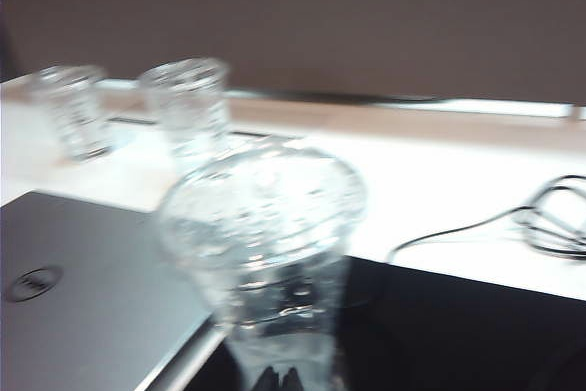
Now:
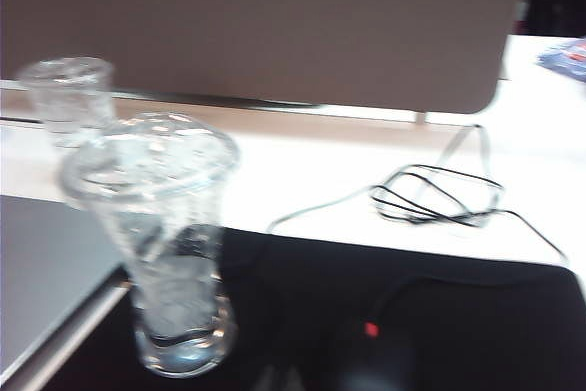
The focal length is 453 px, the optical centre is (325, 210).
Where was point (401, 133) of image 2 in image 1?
[547, 132]
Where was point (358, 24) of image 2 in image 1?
[500, 4]
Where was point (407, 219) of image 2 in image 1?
[567, 252]
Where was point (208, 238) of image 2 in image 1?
[324, 307]
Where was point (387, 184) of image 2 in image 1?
[536, 203]
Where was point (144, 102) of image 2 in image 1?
[259, 101]
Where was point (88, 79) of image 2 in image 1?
[203, 83]
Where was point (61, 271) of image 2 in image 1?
[168, 298]
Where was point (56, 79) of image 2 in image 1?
[172, 85]
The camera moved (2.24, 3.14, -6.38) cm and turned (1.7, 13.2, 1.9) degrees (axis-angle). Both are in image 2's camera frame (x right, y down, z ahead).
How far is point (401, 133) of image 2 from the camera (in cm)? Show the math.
Match in image 1: (547, 132)
Lens distortion: small
Without the rotation = (547, 132) rotated by (-1.7, -13.2, -1.9) degrees = (426, 146)
Shift in x = 426 − 401 = 25 px
Pixels from centre = 426 − 325 = 101 px
Depth = (focal length × move right − pixels from centre × move ahead) ÷ shift = (453 × 2.24 − 101 × (-6.38)) ÷ 25 = (1014.72 − (-644.38)) ÷ 25 = 1659.1 ÷ 25 = 66.4 cm
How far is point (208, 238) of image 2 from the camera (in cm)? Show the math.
Match in image 1: (324, 307)
Lens distortion: small
Without the rotation = (324, 307) rotated by (-1.7, -13.2, -1.9) degrees = (221, 326)
Shift in y = 326 − 238 = 88 px
Pixels from centre = 326 − 210 = 116 px
Depth = (focal length × move down − pixels from centre × move ahead) ÷ shift = (453 × 3.14 − 116 × (-6.38)) ÷ 88 = (1422.42 − (-740.08)) ÷ 88 = 2162.5 ÷ 88 = 24.6 cm
